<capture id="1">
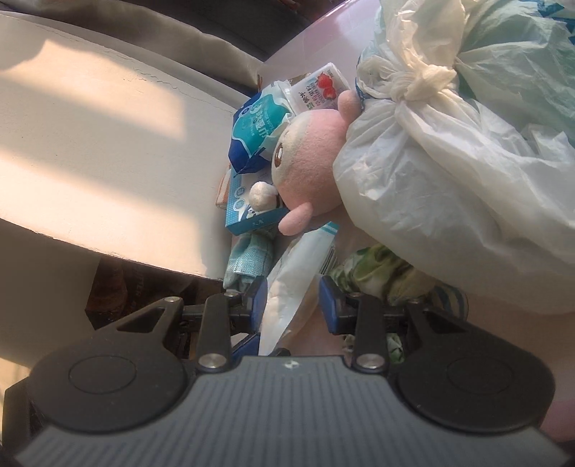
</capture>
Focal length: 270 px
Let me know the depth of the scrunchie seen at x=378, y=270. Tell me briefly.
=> Estimated at 151mm.
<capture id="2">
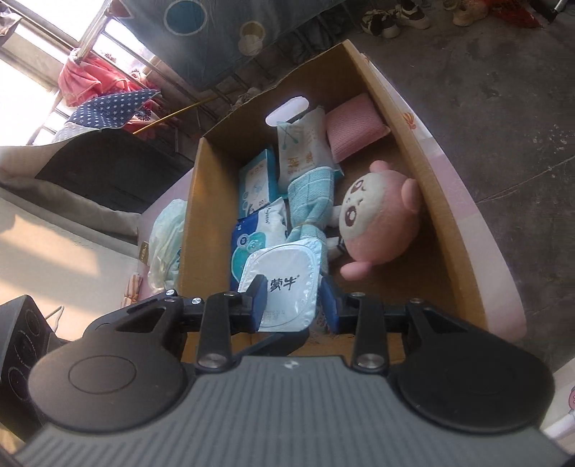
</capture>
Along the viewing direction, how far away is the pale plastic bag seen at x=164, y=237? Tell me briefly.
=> Maybe 411mm.
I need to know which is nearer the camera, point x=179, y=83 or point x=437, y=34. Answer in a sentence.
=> The nearer one is point x=437, y=34.
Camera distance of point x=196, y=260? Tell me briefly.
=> Around 328mm.
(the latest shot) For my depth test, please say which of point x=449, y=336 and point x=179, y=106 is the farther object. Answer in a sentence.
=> Point x=179, y=106 is more distant.
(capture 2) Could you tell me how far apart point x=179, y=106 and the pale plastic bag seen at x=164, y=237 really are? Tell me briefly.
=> Approximately 1499mm.
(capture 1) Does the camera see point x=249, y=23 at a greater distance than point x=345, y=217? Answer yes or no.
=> Yes.
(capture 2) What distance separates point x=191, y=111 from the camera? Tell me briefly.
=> Depth: 1560mm.
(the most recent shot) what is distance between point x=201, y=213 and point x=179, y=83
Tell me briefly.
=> Approximately 1434mm.
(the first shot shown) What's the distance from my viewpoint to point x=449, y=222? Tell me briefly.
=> 93mm.
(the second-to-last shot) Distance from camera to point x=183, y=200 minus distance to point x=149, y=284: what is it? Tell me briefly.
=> Around -218mm, I think.
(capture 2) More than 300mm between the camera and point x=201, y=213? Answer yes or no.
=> Yes.
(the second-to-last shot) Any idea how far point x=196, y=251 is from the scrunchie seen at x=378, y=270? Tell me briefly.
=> Close to 281mm.
